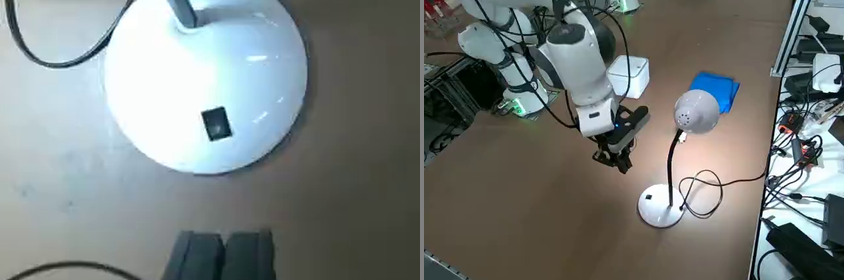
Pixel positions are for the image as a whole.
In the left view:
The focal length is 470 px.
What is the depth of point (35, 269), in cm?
32.8
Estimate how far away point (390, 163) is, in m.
0.328
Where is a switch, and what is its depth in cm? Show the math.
Pixel: (217, 124)
Edges: (212, 110), (220, 139)
Apparent span = √((220 − 212)² + (139 − 110)²) = 30 px
Actual span ≈ 2.0 cm
Depth = focal length × actual span ÷ apparent span = 470 × 2.0 ÷ 30 = 31.3 cm
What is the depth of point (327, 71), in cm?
33.0
